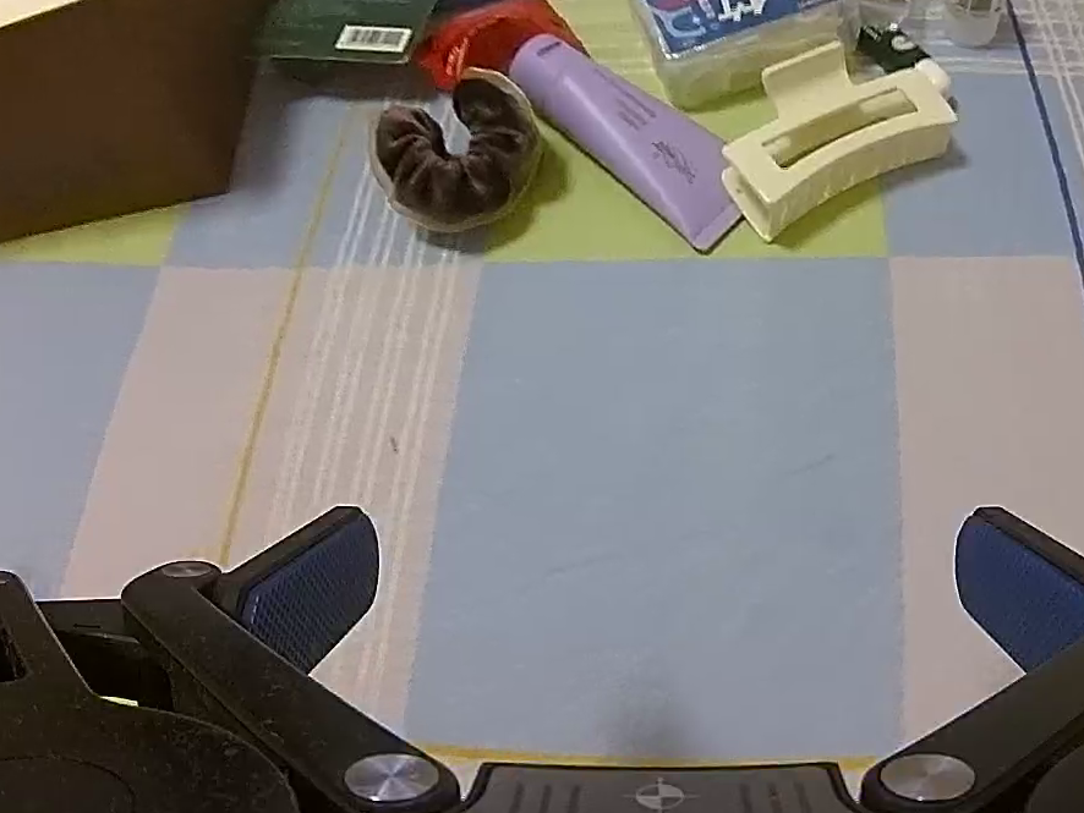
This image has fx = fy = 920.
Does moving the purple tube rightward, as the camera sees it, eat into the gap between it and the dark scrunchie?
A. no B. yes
A.
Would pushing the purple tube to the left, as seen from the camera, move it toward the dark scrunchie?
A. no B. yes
B.
